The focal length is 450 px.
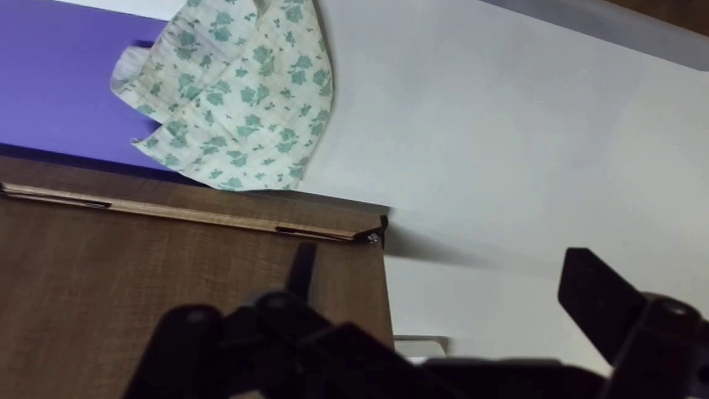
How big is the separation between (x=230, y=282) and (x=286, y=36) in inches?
8.99

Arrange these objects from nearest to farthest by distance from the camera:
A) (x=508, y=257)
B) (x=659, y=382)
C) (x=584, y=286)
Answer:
(x=659, y=382) < (x=584, y=286) < (x=508, y=257)

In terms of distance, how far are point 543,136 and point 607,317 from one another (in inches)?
16.88

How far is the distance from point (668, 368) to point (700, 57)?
1.838ft

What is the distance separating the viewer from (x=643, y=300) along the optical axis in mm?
124

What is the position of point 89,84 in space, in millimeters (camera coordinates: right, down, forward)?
(-240, -104, 413)

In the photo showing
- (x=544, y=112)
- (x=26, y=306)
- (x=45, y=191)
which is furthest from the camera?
(x=544, y=112)

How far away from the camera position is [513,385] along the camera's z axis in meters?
0.09

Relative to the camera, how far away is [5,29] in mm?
383

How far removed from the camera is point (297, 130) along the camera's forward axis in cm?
44.3

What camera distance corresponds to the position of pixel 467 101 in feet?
1.59

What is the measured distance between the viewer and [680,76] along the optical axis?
1.681 feet

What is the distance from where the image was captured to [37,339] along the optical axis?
1.133 ft

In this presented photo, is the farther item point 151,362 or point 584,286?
point 584,286

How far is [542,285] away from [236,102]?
1.583 feet

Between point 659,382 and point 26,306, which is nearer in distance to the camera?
point 659,382

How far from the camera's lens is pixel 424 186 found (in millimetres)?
525

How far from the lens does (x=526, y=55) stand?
47.0 cm

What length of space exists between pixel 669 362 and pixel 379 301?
36.9cm

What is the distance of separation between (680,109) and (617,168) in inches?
3.62

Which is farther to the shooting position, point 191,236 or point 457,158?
point 457,158

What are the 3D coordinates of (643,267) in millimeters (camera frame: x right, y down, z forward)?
(421, 99, 655)

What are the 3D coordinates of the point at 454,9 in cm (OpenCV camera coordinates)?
(9.6, -18.2, 43.7)
